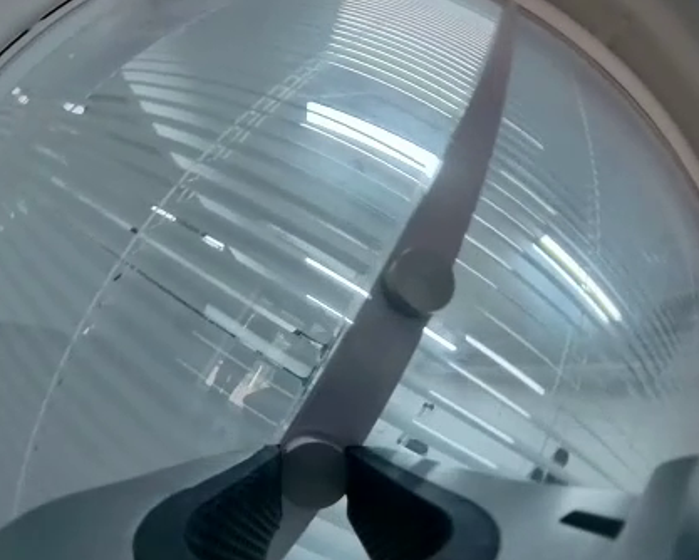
Is it the surface at 408,356 or the tilt knob located at 309,470 that's farther from the camera? -> the surface at 408,356
Depth to the surface at 173,290, please. I need it in cm. -> approximately 14.0 centimeters
Can you tell how far the surface at 310,98 is from the camera, in cm? -> approximately 21.8 centimeters
Measure how far the surface at 233,374 and the tilt knob located at 309,470 are from each other. I need it in cm. -> approximately 7.3 centimeters
The surface at 178,311 or the surface at 351,212: which one is farther away from the camera? -> the surface at 351,212
